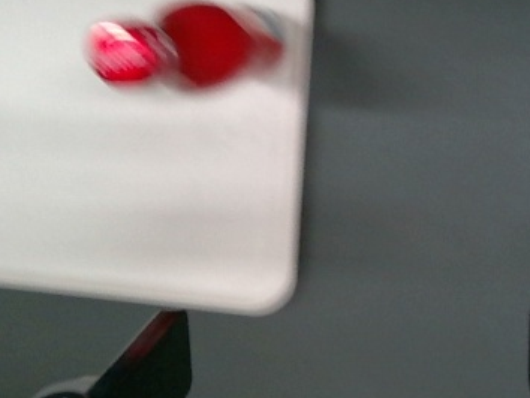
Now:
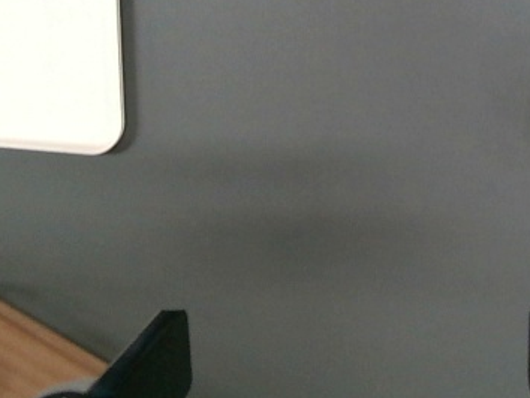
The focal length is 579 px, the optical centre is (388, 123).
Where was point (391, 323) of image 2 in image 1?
out of view
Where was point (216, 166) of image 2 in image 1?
[407, 328]
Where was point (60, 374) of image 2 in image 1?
out of view
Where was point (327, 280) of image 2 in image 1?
out of view
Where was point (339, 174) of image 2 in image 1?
out of view
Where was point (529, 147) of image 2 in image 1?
out of view
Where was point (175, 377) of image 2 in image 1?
on the gripper
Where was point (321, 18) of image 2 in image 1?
out of view
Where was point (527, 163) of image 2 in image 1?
out of view
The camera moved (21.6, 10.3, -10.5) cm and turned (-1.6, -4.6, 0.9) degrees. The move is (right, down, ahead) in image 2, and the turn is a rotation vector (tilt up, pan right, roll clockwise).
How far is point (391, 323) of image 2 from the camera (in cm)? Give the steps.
In image 1: out of view, so can't triangulate
Depth ≈ 56.1 cm
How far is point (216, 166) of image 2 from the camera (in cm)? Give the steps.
In image 1: (407, 328)
Lens distortion: small
With the camera's turn undone = (407, 328) rotated by (1.6, 4.6, -0.9) degrees = (456, 310)
Parallax in x = 456 − 216 = 240 px
Pixels from centre = 456 − 388 = 68 px
Depth = (focal length × move right − pixels from centre × move ahead) / parallax = (579 × 21.6 − 68 × (-10.5)) / 240 = (12506.4 − (-714)) / 240 = 13220.4 / 240 = 55.1 cm
